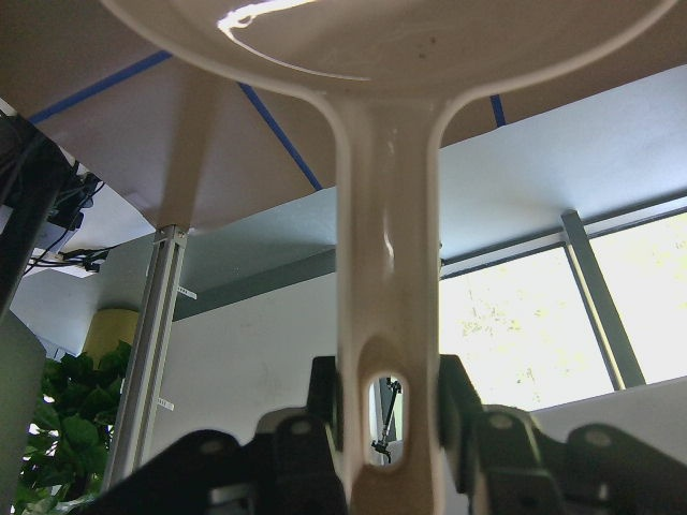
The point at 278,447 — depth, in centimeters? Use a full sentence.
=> In camera coordinates, the point at 278,447 has a depth of 10.1 centimeters.
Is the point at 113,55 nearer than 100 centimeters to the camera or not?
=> Yes
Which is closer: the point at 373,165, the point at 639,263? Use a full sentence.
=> Of the point at 373,165 and the point at 639,263, the lower depth value goes to the point at 373,165.
